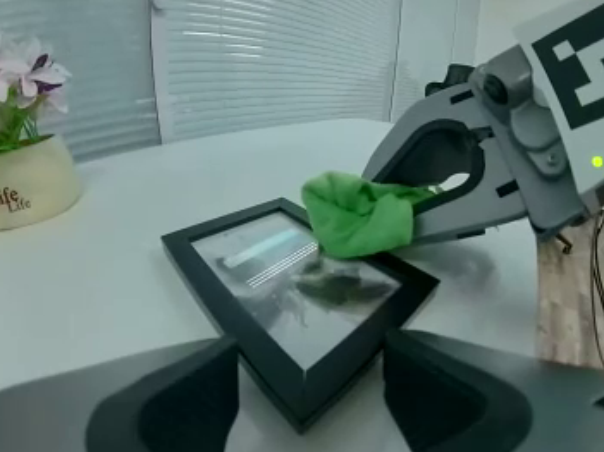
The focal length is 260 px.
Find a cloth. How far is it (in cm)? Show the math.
Pixel: (357, 215)
Edges: (307, 211), (415, 228)
Apparent span = sqrt((415 - 307)^2 + (228 - 211)^2) = 109 px
True span ≈ 6.6 cm
Distance = focal length * true span / apparent span = 260 * 6.6 / 109 = 15.7 cm
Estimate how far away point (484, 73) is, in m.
0.113
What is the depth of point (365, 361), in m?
0.100
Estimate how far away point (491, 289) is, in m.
0.148
